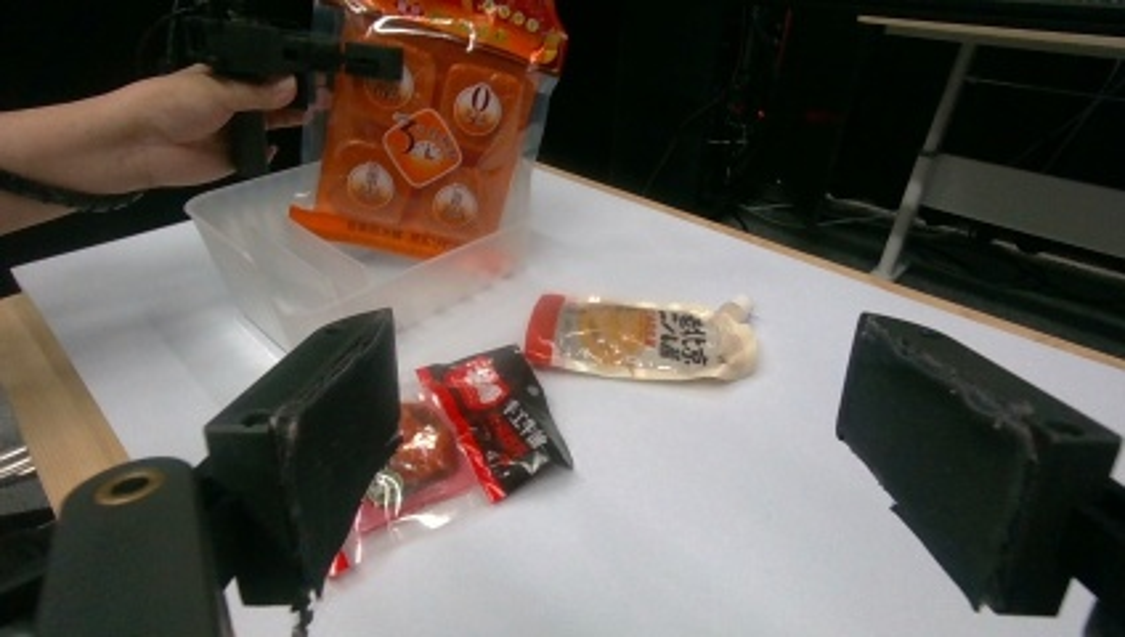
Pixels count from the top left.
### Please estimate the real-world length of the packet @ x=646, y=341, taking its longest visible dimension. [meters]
Best guess, 0.162 m.

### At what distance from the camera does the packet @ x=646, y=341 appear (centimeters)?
Approximately 40.5 cm.

